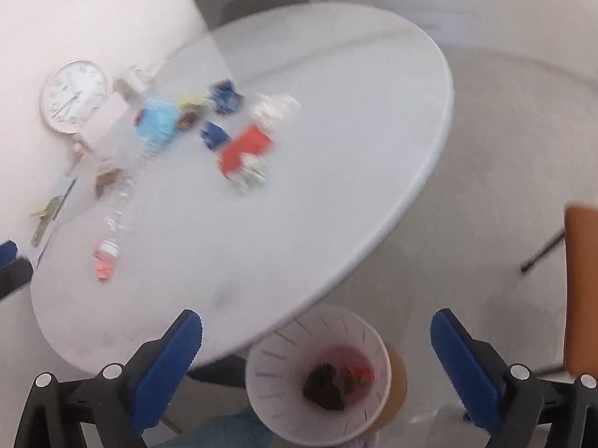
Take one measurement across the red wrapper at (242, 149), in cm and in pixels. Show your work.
True size ~ 8.0 cm
Endpoints: (219, 167), (265, 133)
Apparent size = sqrt((265 - 219)**2 + (167 - 133)**2) = 57 px
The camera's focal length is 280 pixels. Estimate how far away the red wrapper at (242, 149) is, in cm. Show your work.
Depth = focal length * true size / apparent size = 280 * 8.0 / 57 = 39.3 cm
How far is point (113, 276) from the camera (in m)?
0.34
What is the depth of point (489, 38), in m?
1.44
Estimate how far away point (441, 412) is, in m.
0.72
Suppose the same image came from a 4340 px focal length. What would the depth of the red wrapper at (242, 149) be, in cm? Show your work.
Depth = focal length * true size / apparent size = 4340 * 8.0 / 57 = 609.1 cm
